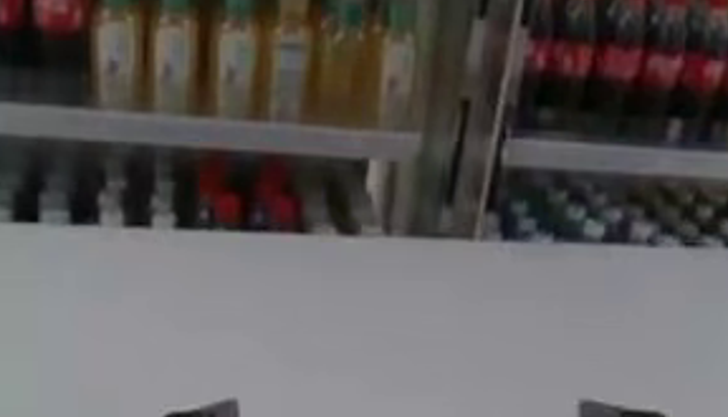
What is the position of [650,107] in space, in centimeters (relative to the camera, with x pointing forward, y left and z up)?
(122.4, -42.1, 14.8)

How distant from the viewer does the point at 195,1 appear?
105.0cm

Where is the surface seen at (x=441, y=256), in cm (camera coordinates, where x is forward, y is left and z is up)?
(59.7, -5.5, -3.4)

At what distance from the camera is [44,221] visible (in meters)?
1.08

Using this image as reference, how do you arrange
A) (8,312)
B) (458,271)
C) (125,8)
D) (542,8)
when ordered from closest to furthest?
(8,312), (458,271), (125,8), (542,8)

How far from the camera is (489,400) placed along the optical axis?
1.436ft

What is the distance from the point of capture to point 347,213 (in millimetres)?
1247

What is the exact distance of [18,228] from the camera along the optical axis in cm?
53.9

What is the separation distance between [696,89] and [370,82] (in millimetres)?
492

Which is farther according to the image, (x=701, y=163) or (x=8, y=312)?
(x=701, y=163)

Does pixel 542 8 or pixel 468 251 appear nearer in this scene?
pixel 468 251

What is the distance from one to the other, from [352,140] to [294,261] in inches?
22.18

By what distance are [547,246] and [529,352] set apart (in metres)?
0.16

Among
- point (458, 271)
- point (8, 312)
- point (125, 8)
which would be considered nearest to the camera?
point (8, 312)

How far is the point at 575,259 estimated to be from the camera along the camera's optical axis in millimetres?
628

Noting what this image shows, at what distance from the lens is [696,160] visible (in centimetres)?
123.7

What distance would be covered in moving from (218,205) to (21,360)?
2.346 feet

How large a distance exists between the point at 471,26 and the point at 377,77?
0.512 feet

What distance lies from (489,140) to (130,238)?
0.60m

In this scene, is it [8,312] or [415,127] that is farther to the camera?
[415,127]

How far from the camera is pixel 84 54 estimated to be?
40.35 inches

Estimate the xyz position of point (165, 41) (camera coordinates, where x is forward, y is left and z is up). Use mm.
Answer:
(1033, 245, 206)

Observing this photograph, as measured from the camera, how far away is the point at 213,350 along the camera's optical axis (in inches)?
17.54
